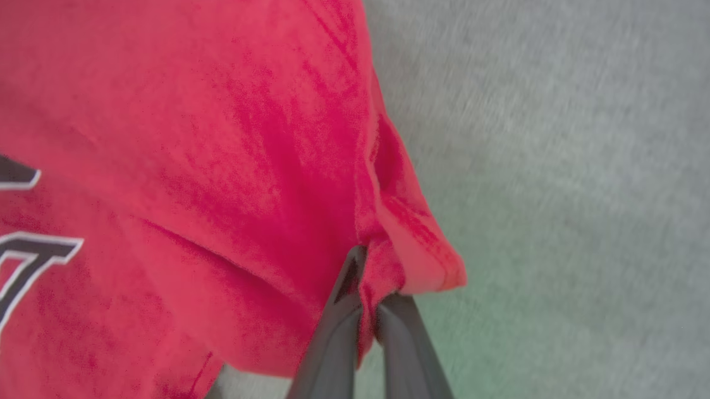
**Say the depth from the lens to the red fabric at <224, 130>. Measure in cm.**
~11.9 centimetres

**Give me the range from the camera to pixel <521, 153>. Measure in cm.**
~11.8 centimetres

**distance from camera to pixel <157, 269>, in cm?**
~11.9 centimetres

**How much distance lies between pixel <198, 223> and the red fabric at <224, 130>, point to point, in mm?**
~36 millimetres

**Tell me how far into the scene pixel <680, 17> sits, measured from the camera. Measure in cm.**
~11.9 centimetres

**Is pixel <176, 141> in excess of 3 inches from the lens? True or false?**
True

